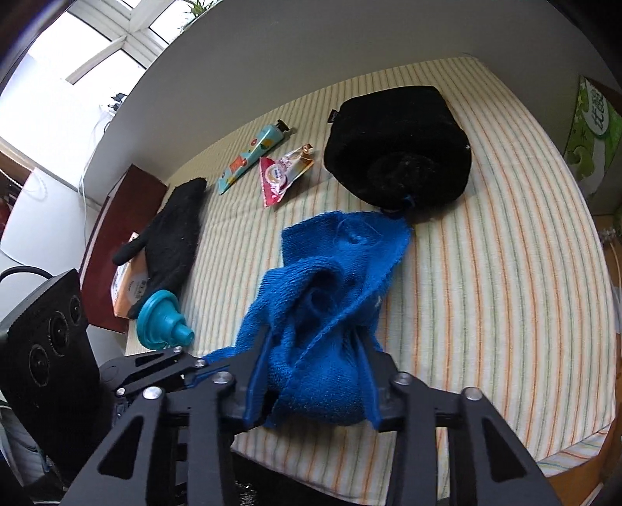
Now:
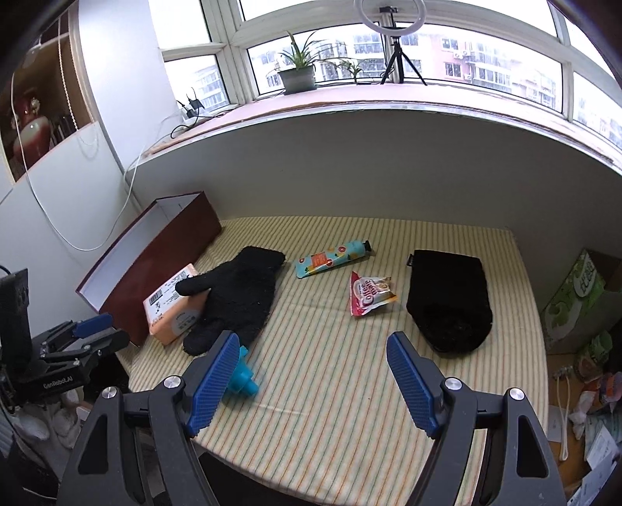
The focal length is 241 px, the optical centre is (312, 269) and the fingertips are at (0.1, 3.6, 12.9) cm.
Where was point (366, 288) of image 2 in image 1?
[280, 168]
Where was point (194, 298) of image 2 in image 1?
[134, 262]
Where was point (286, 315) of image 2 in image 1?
[210, 238]
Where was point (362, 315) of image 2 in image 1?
[279, 201]
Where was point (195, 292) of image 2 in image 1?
[131, 256]
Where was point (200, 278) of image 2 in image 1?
[134, 241]
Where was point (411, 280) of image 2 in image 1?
[330, 134]
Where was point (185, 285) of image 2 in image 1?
[120, 253]
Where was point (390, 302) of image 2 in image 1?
[307, 171]
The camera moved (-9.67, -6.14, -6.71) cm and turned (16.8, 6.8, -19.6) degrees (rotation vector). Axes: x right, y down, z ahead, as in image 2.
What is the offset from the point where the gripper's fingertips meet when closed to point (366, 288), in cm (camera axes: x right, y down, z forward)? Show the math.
In image 1: (280, 168)
Lens distortion: small
Corrected for the turn = (280, 168) rotated by (-16.8, -6.8, 19.6) degrees = (277, 233)
Parallax in x = 277 − 366 = -89 px
Pixels from centre = 277 − 312 = -35 px
Depth = (focal length × move right − pixels from centre × move ahead) / parallax = (241 × (-9.67) − (-35) × (-6.71)) / (-89) = (-2330.47 − 234.85) / (-89) = -2565.32 / (-89) = 28.8 cm
Right of the camera ≈ 6.6 cm
Down from the camera ≈ 2.2 cm
Offset = (right, down, depth) − fingertips = (6.6, 2.2, 28.8) − (0.1, 3.6, 12.9) = (6.5, -1.4, 15.9) cm
If I closed now, would that point be between the fingertips? no
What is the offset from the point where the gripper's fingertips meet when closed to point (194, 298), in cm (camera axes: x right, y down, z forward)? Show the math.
In image 1: (134, 262)
Lens distortion: too large to triangulate
Depth ≈ 29.3 cm
Right of the camera ≈ -15.9 cm
Down from the camera ≈ 3.8 cm
Offset = (right, down, depth) − fingertips = (-15.9, 3.8, 29.3) − (0.1, 3.6, 12.9) = (-16.0, 0.2, 16.4) cm
If I closed now, would that point be between the fingertips? no
